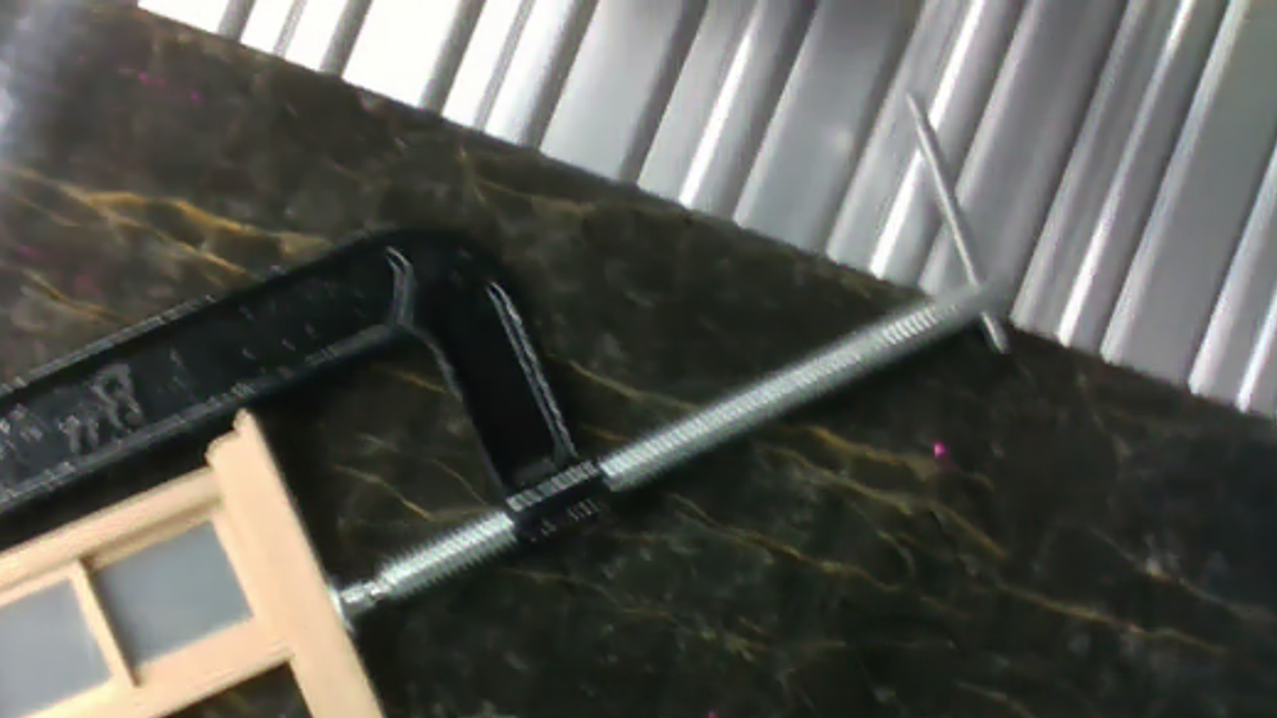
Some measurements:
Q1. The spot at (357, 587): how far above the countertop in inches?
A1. 0.6 in.

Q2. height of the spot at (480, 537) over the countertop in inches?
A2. 0.8 in.

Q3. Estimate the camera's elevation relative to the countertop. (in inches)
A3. 16.6 in.

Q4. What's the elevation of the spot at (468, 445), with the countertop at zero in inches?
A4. 0.0 in.

